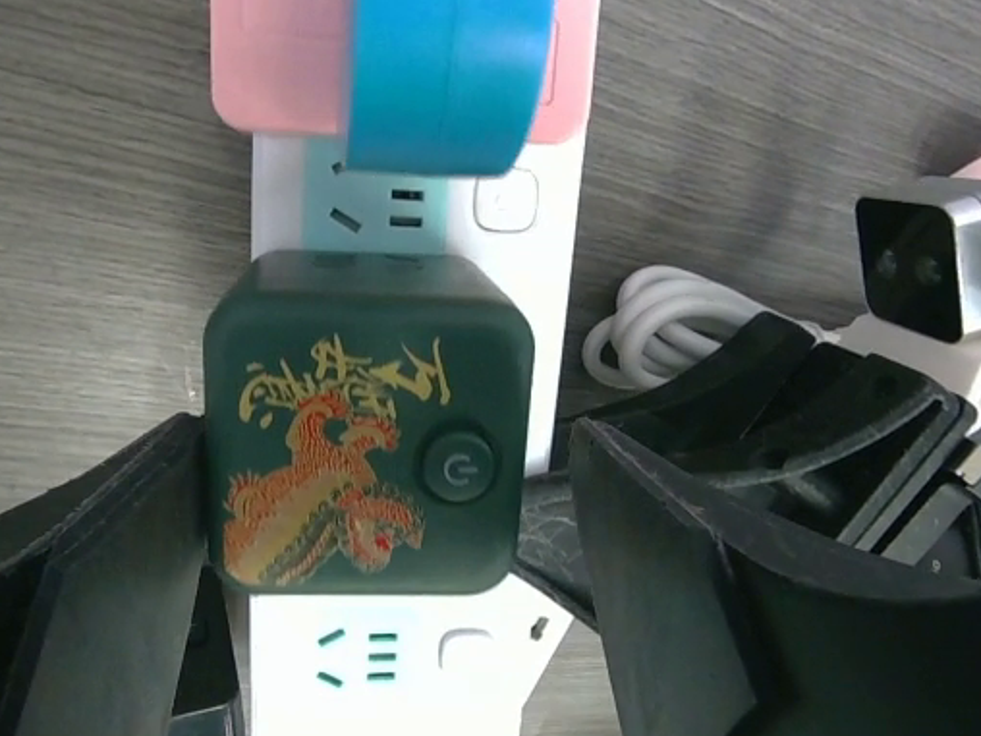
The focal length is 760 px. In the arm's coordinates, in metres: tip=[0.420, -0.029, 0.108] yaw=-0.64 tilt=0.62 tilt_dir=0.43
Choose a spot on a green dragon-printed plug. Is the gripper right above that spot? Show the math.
Green dragon-printed plug: at (371, 375)
Spot straight below the gripper: (295, 300)
Offset right in the picture ≈ -0.011 m, ignoring height (the point only appears right of the landing spot because of the viewpoint)
Offset up in the picture ≈ 0.021 m, ignoring height (the point only appears below the landing spot because of the viewpoint)
Picture right, in the arm's axes = (cos(yaw), sin(yaw)) = (cos(-0.64), sin(-0.64)) = (0.802, -0.597)
Picture up, in the arm's axes = (-sin(yaw), cos(yaw)) = (0.597, 0.802)
Move = offset right * picture right + offset up * picture up = -0.011 * (0.802, -0.597) + 0.021 * (0.597, 0.802) = (0.004, 0.023) m
Target = tip + move = (0.420, -0.029) + (0.004, 0.023) = (0.424, -0.006) m
Length of the move = sqrt(0.004^2 + 0.023^2) = 0.023 m
Lined up (within 0.02 m)? 0.023 >= 0.02, so no
